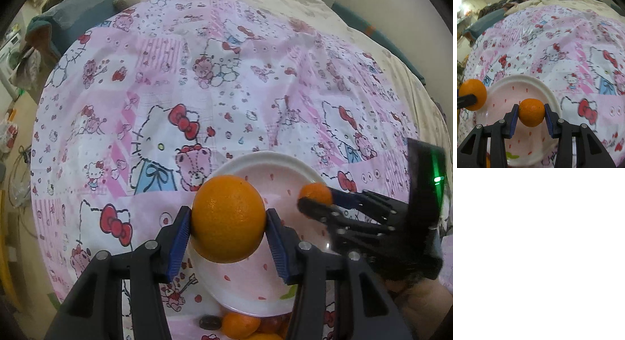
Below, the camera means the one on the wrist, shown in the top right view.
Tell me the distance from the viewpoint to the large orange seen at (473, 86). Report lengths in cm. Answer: 10.0 cm
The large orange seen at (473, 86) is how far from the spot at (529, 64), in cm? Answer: 13.6 cm
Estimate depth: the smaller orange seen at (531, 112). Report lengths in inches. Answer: 3.9 in
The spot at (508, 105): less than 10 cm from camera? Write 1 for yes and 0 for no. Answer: 0
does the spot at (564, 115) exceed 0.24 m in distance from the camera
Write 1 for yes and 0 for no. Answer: 0
